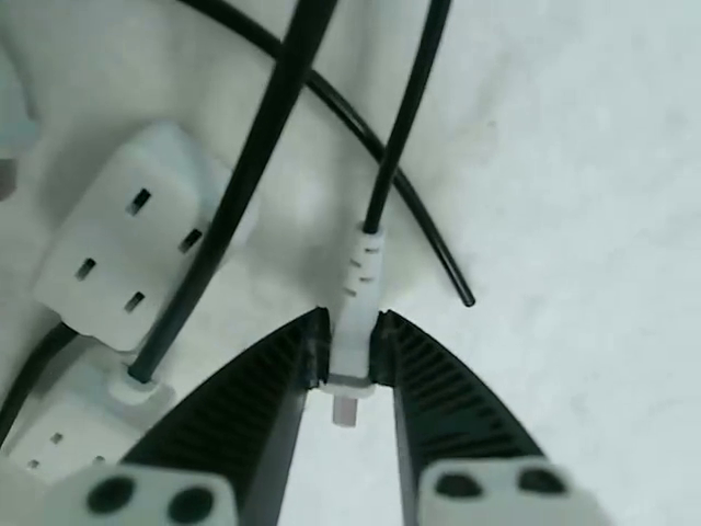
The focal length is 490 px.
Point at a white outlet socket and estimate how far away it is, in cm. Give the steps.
Position in the image: (127, 242)
Endpoints: (76, 330), (189, 138)
Size in the image = √((189 − 76)² + (330 − 138)²) = 223 px
Real size ≈ 5.2 cm
Depth = focal length × real size ÷ size in the image = 490 × 5.2 ÷ 223 = 11.4 cm
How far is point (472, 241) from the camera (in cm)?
12.0
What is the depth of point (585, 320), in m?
0.13
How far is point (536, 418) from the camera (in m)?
0.15
